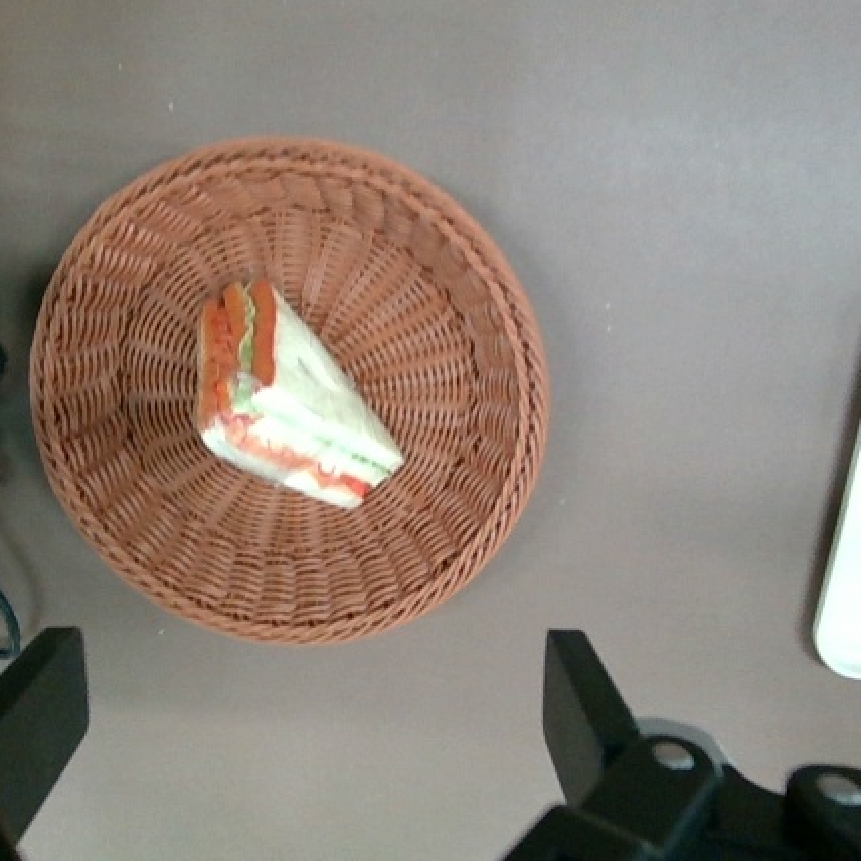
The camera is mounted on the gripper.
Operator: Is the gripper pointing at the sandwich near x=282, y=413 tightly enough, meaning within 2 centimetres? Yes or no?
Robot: No
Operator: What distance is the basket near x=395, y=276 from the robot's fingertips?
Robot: 31.7 centimetres
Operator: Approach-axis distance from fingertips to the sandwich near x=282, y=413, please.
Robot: 20.6 centimetres
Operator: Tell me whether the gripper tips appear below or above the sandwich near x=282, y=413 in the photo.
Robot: Below
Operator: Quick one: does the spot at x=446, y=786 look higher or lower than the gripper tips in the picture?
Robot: Lower
